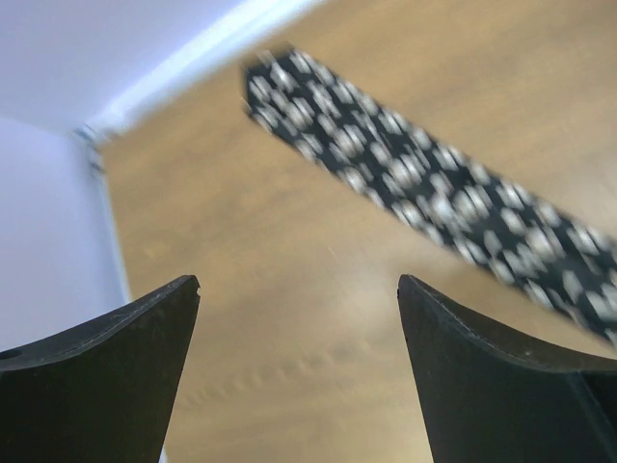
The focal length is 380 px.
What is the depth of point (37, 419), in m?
0.065
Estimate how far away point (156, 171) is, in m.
0.411
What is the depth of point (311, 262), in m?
0.334
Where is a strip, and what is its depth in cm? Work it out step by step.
Position in the image: (472, 211)
Edge pixels: (417, 229), (463, 154)
Span in the image = √((463 - 417)² + (229 - 154)²) = 88 px
True span ≈ 6.7 cm
Depth = focal length × true span / span in the image = 380 × 6.7 / 88 = 28.9 cm
